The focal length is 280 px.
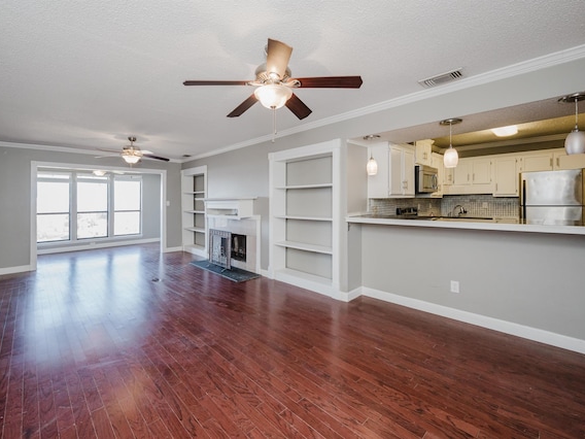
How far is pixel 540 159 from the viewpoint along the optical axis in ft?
17.1

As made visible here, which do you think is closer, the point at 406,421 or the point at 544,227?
the point at 406,421

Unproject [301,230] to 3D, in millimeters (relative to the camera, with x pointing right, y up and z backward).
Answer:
(151, -198, -5098)

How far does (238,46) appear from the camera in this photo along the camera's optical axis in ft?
7.22

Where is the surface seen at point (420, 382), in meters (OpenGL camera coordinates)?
(1.01, -1.29, -2.23)

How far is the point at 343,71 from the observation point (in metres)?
2.63

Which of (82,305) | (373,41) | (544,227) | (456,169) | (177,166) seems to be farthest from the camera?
(177,166)

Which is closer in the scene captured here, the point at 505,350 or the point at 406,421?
the point at 406,421

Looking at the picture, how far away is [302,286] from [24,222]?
231 inches

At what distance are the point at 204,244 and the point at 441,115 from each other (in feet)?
21.6

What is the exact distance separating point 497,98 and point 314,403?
3133 mm

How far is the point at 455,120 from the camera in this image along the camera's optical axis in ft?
10.1

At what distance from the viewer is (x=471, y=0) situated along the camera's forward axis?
177 cm

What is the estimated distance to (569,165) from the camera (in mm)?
4958

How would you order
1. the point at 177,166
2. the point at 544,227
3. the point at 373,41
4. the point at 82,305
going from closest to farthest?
the point at 373,41 → the point at 544,227 → the point at 82,305 → the point at 177,166

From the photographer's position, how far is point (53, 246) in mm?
7707

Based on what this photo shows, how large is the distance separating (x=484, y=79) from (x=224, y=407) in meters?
3.63

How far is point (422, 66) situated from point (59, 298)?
5476 mm

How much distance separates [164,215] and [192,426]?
6.69 metres

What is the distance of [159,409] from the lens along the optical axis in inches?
74.2

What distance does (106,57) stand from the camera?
2.32m

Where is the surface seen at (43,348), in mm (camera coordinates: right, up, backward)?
(-2417, -1255, -2622)

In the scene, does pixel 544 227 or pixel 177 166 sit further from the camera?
pixel 177 166
